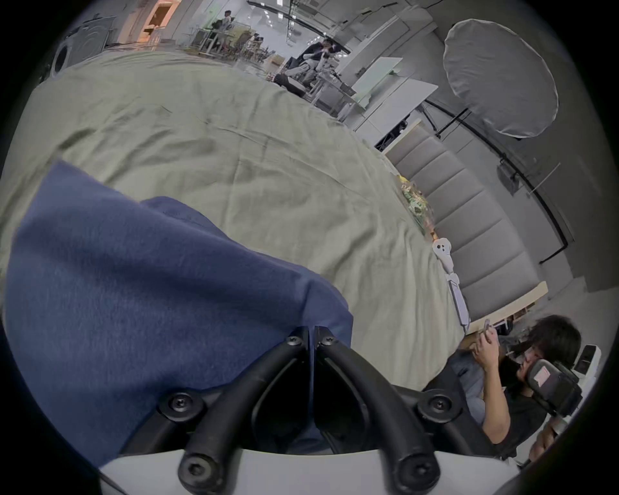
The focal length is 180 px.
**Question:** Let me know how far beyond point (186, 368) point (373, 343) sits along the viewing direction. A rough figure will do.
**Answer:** 96 mm

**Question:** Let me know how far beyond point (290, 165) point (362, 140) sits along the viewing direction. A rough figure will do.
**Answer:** 641 mm

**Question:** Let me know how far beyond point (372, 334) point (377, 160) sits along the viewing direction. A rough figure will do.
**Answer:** 580 mm

